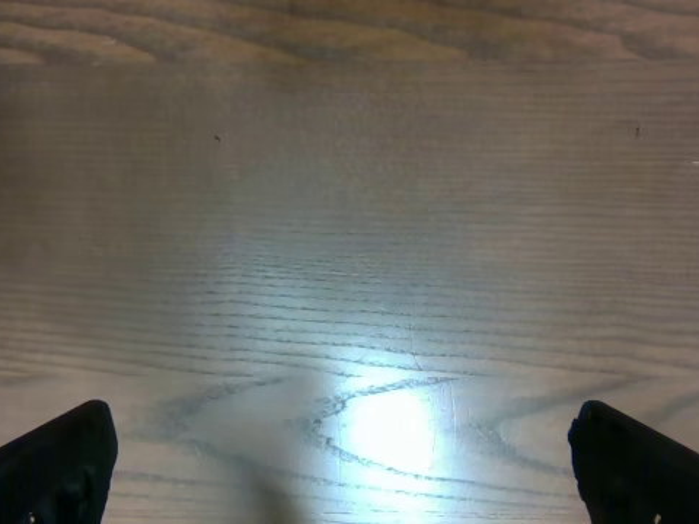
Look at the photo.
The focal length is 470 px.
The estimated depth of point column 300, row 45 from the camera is 24.5 cm.
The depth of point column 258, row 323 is 28.2 cm.
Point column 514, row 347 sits 28.7 cm from the camera.
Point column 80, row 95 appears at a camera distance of 24.9 cm.
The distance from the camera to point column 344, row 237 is 26.9 cm.
